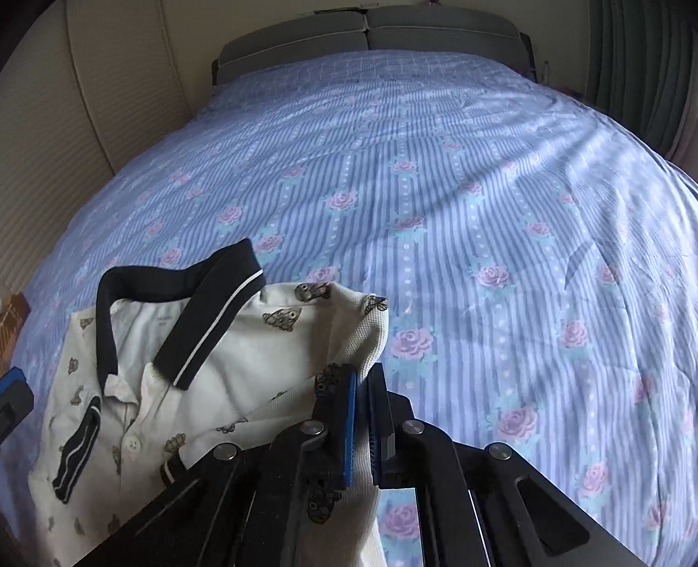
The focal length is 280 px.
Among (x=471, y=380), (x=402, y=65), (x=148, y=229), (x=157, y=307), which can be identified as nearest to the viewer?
(x=471, y=380)

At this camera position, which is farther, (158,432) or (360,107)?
(360,107)

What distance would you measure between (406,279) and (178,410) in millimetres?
155

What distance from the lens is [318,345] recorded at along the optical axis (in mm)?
142

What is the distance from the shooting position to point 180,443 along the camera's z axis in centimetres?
11.8

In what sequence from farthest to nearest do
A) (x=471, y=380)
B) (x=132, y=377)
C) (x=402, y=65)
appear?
(x=402, y=65) > (x=132, y=377) > (x=471, y=380)

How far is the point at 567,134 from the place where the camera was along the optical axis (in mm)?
320

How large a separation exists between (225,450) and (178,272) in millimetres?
177

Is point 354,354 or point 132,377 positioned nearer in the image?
point 354,354

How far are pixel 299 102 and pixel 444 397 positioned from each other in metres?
0.647

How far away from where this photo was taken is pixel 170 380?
136 millimetres

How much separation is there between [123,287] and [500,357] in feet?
0.902

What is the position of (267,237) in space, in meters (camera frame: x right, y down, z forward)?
(-0.063, -0.035, 0.211)

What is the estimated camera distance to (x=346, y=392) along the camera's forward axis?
9.4cm

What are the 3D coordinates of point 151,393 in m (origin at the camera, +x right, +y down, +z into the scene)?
(-0.122, 0.065, 0.134)

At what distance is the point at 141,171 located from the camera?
49.3 cm

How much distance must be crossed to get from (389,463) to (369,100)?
554mm

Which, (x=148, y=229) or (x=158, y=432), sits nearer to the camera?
(x=158, y=432)

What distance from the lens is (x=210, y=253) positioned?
214 millimetres

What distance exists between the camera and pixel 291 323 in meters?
0.149

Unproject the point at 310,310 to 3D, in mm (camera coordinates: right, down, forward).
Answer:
(-20, 14, 151)

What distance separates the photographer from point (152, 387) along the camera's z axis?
5.35 inches

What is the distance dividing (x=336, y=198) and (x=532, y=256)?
15.6cm
